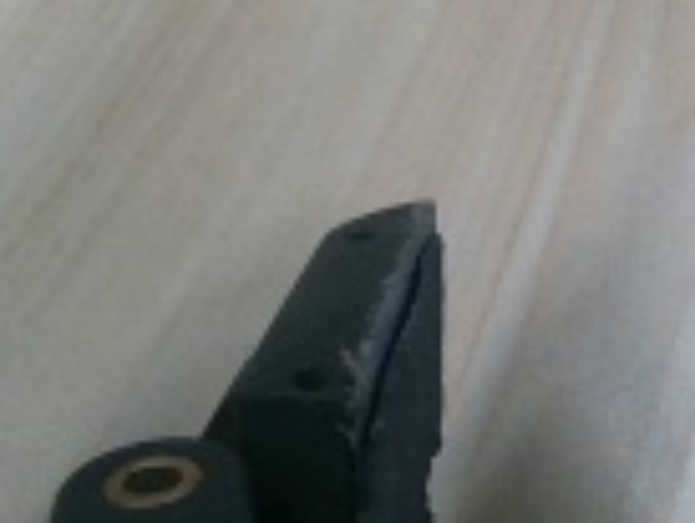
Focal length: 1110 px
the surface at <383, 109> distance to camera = 5.9 inches
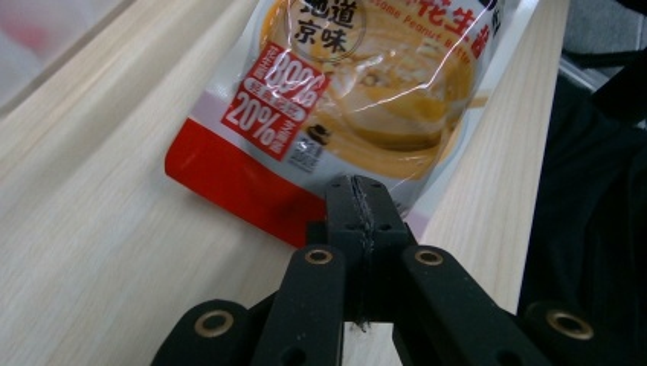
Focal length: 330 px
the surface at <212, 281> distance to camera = 4.4 inches
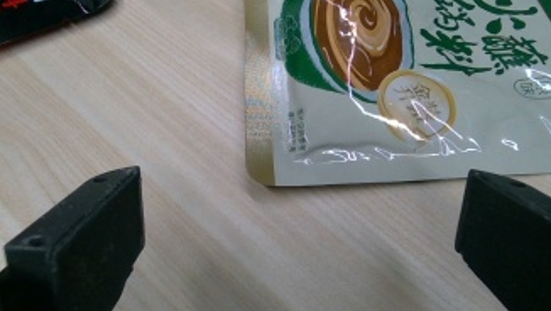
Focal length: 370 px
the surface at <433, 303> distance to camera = 4.4 inches
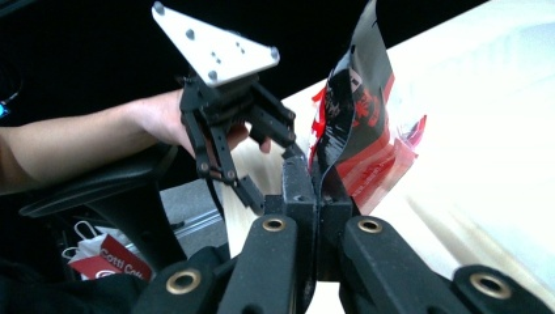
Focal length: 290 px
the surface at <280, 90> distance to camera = 43.5 inches
